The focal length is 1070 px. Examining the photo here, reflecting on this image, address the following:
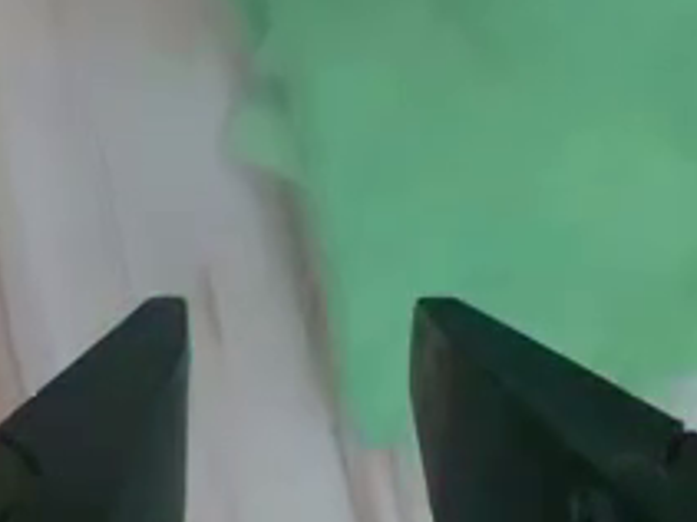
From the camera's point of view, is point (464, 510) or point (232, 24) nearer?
point (464, 510)

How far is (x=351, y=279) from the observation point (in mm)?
283

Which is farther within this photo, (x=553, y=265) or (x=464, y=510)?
(x=553, y=265)

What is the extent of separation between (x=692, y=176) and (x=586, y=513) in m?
0.238

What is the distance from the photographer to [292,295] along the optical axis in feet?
0.921

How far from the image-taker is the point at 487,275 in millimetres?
289

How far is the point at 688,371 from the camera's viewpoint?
29.8 centimetres

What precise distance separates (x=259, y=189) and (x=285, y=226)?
0.46 inches

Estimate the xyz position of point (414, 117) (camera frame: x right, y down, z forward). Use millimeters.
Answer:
(16, -38, 284)

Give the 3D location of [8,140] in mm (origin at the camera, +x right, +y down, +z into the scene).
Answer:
(-88, -31, 267)

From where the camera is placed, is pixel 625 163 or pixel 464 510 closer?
pixel 464 510

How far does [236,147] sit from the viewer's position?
277 millimetres

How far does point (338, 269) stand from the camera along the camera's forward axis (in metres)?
0.282

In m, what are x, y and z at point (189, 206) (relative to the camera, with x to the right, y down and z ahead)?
(-0.042, -0.014, 0.275)

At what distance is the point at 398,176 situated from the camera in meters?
0.284

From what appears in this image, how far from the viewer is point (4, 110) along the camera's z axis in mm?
267

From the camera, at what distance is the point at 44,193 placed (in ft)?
0.883

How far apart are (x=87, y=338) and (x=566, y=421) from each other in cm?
21.0

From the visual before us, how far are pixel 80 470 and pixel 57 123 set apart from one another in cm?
21.5

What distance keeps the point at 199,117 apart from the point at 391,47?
0.176 ft

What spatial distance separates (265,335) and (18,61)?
0.096 meters
